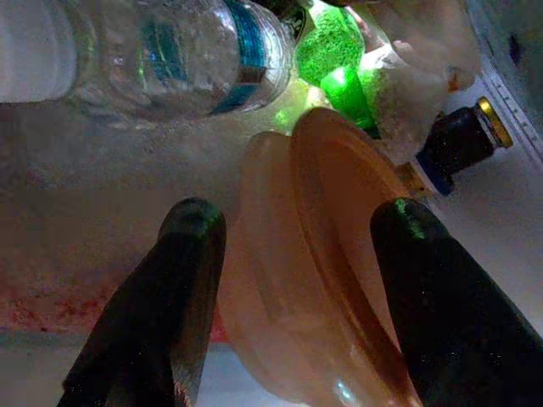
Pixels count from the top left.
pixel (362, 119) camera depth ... 13 inches.
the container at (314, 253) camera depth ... 4 inches.
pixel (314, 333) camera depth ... 4 inches.
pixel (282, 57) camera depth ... 7 inches.
